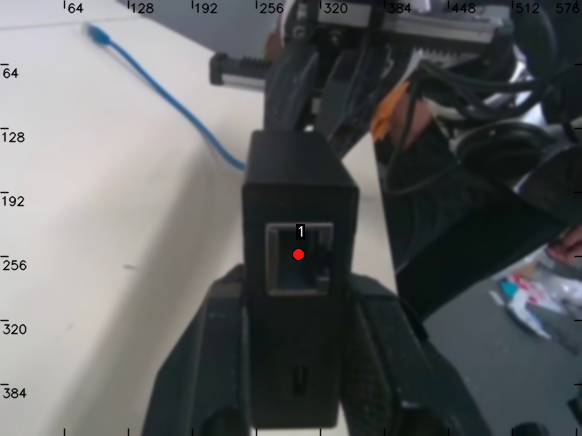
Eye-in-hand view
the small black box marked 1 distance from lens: 8cm
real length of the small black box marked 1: 7cm
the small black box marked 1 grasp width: 2cm
